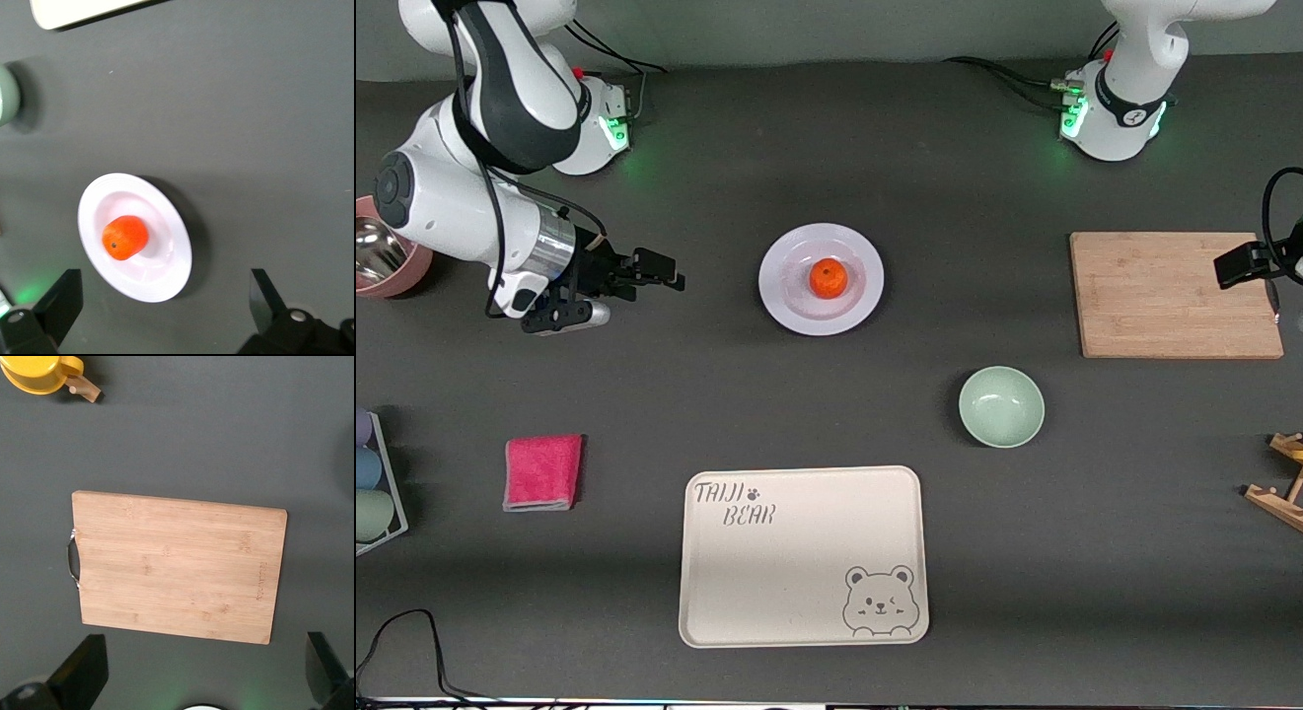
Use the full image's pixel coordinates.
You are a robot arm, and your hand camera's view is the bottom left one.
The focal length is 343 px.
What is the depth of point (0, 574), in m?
0.590
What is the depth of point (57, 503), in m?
0.540
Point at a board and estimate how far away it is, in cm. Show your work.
Pixel: (177, 566)
Endpoints: (79, 557), (279, 577)
Size in the image = √((279 - 79)² + (577 - 557)²) = 201 px
True size ≈ 32.6 cm
Depth = focal length × true size / size in the image = 343 × 32.6 / 201 = 55.6 cm
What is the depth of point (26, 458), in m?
0.520
